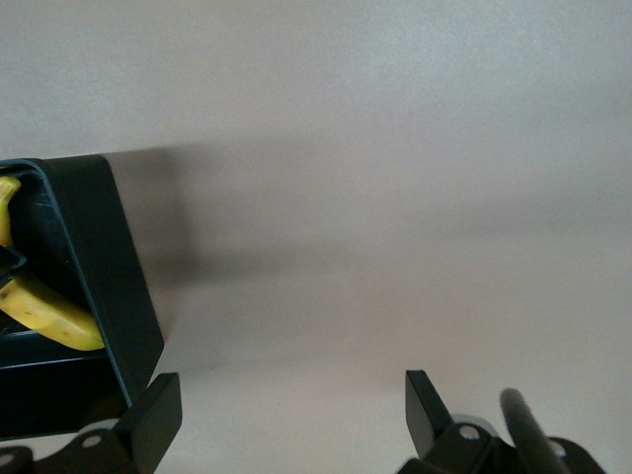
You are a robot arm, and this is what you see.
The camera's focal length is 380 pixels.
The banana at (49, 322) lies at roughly 369 mm from the camera.
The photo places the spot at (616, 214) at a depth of 383 mm.
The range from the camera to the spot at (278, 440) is 483 mm.
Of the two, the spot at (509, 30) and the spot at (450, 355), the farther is the spot at (450, 355).
